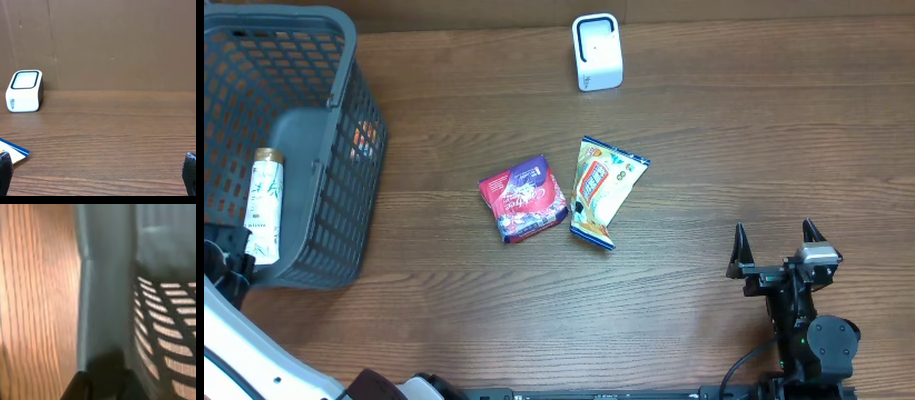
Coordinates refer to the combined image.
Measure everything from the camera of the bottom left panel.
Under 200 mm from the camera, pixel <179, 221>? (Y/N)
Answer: N.
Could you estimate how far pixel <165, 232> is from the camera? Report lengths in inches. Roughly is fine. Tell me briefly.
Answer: Looking through the camera, pixel <165, 232> is about 14 in away.
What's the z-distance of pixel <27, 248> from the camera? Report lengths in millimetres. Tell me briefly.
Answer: Looking through the camera, pixel <27, 248> is about 364 mm away.
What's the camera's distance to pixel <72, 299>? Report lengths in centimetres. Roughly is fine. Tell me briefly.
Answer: The distance from the camera to pixel <72, 299> is 39 cm.
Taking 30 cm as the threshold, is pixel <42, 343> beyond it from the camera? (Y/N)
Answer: Y.
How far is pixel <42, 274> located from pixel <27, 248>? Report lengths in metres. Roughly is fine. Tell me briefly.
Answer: Pixel <27, 248> lies at a distance from pixel <42, 274> of about 0.04 m.
